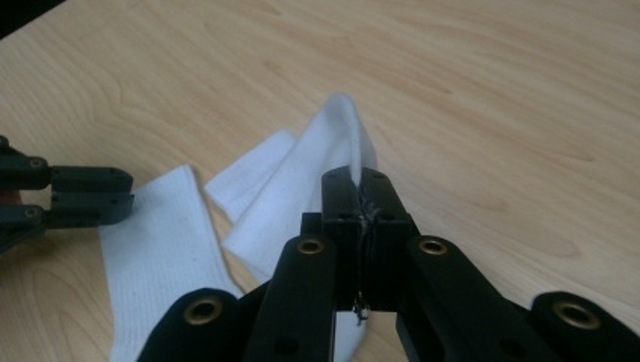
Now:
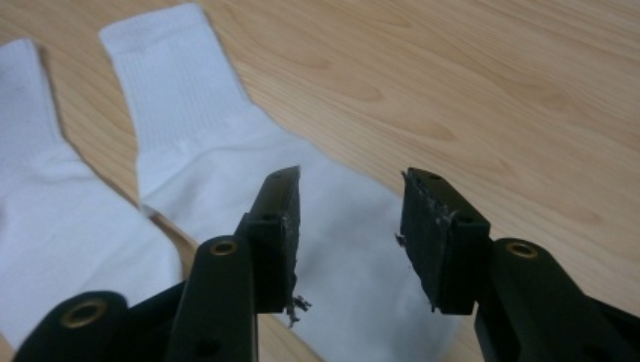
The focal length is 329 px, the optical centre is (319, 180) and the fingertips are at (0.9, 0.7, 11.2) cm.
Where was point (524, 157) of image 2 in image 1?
out of view
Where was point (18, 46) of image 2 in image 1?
[180, 174]
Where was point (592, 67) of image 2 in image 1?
out of view
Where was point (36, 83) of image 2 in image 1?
[197, 214]
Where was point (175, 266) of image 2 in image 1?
out of view
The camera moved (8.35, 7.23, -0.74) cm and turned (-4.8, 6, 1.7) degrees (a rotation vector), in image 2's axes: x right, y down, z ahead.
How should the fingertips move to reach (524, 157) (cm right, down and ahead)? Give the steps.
Match in image 1: out of view, so can't triangulate
Depth: about 18.5 cm
Right of the camera = (x - centre x) * depth / focal length = (524 - 319) * 18.5 / 329 = 11.5 cm
Down from the camera = (y - centre y) * depth / focal length = (157 - 180) * 18.5 / 329 = -1.3 cm
From the fingertips = (right, down, depth) - fingertips = (11.5, -1.3, 18.5) - (0.9, 0.7, 11.2) = (10.6, -2.0, 7.3) cm
Would the fingertips close on that exact spot? no
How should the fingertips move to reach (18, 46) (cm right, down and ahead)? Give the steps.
Match in image 1: (180, 174)
Lens distortion: small
Without the rotation = (180, 174) rotated by (4.8, -6, -1.7) degrees = (136, 150)
Disparity in x = 136 - 18 = 118 px
Pixels from centre = 136 - 319 = -183 px
Depth = (focal length * move right - pixels from centre * move ahead) / disparity = (329 * 8.35 - (-183) * (-0.74)) / 118 = (2747.15 - 135.42) / 118 = 2611.73 / 118 = 22.1 cm
Right of the camera: about -20.3 cm
Down from the camera: about -9.2 cm
From the fingertips = (right, down, depth) - fingertips = (-20.3, -9.2, 22.1) - (0.9, 0.7, 11.2) = (-21.2, -9.9, 10.9) cm
Would the fingertips close on that exact spot? no
